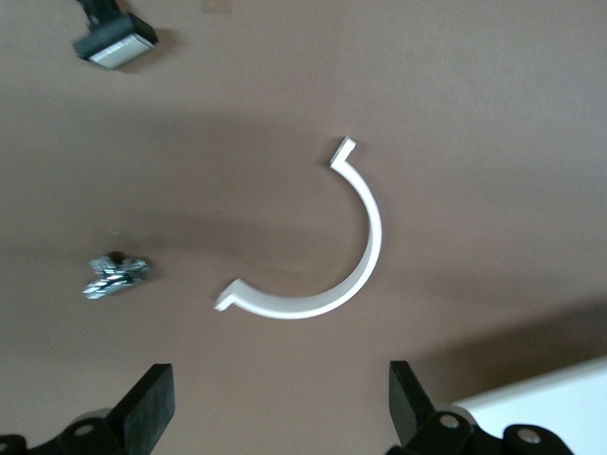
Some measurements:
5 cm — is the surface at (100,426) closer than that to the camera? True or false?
False
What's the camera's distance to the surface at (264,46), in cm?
About 28.2 cm
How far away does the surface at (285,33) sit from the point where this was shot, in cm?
About 27.9 cm
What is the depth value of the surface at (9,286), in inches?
About 14.2 in
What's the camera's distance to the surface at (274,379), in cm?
About 39.3 cm
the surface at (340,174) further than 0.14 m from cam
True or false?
True
